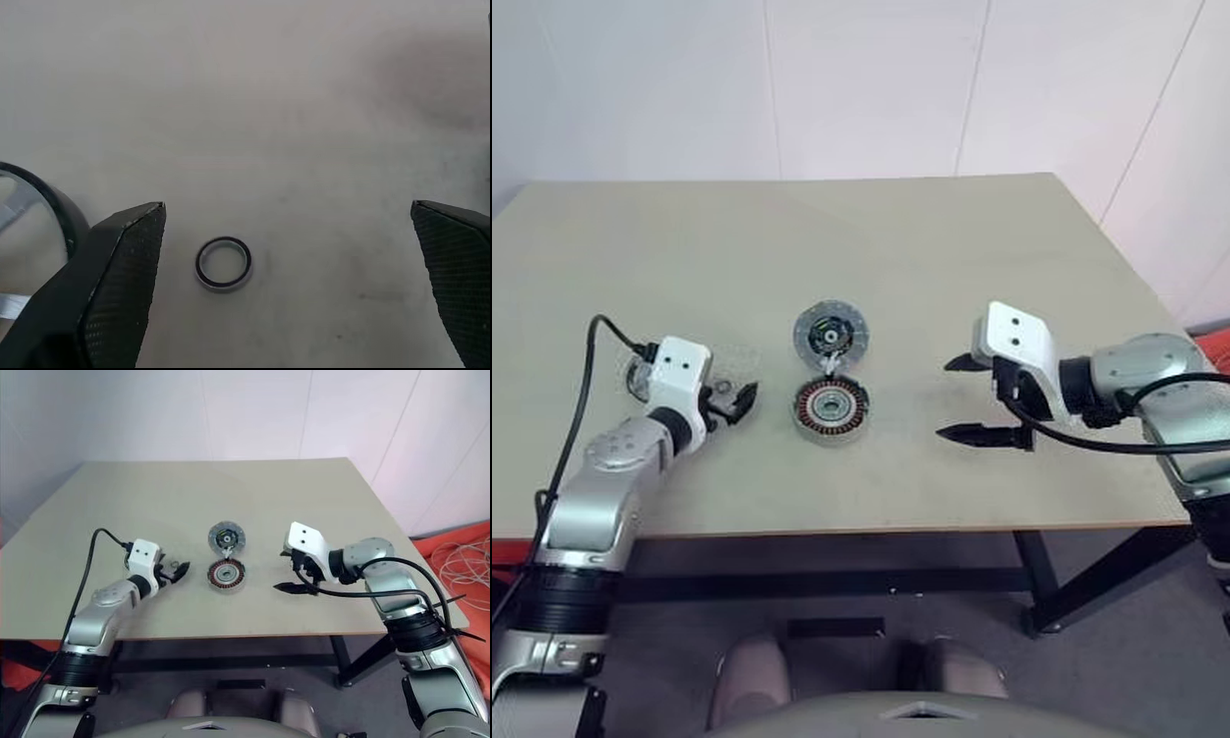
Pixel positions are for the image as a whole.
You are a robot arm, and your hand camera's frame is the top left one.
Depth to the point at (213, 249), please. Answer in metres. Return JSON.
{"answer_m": 0.135}
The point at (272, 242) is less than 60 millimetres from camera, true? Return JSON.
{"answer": false}
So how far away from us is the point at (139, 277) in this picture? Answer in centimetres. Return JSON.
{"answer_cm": 8.1}
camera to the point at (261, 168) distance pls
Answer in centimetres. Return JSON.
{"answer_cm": 15.8}
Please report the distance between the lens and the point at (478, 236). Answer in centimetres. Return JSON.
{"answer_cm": 7.3}
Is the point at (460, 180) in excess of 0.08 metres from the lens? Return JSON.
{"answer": true}
